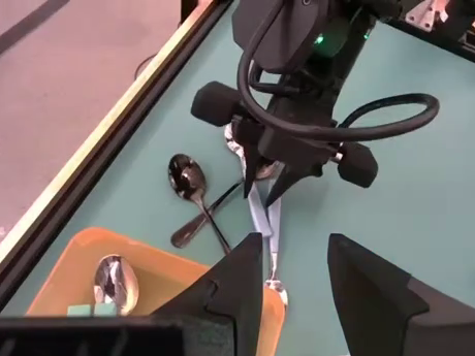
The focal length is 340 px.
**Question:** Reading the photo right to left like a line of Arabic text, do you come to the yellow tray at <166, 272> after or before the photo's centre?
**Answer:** After.

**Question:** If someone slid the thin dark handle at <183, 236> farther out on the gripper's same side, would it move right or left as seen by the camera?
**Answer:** Left.

